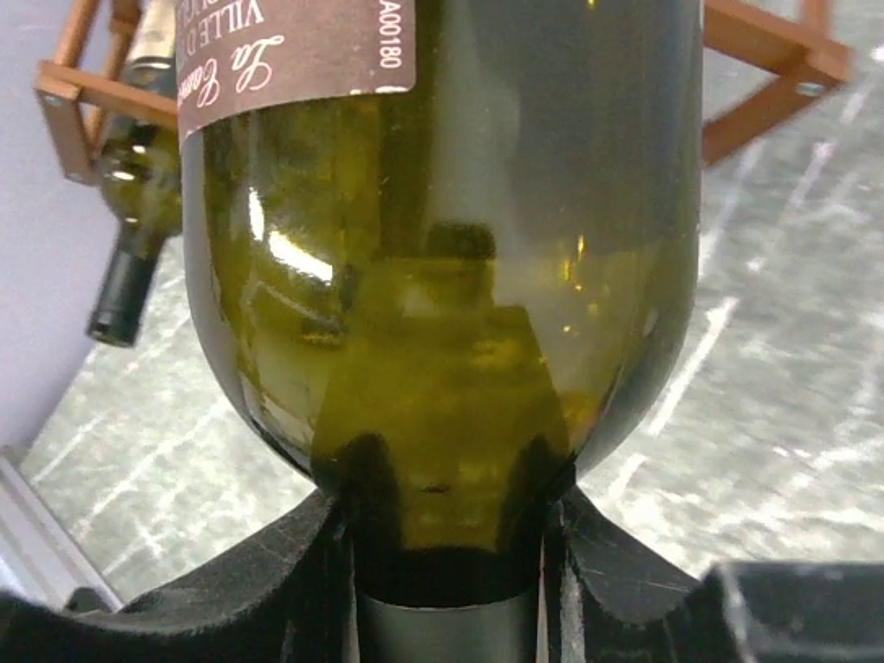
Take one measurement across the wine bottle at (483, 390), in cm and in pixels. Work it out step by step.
True size ≈ 6.6 cm
Edges: (225, 390), (658, 390)
Apparent size = 658 - 225 = 433 px
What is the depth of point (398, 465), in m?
0.099
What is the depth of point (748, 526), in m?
0.396
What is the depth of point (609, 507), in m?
0.431
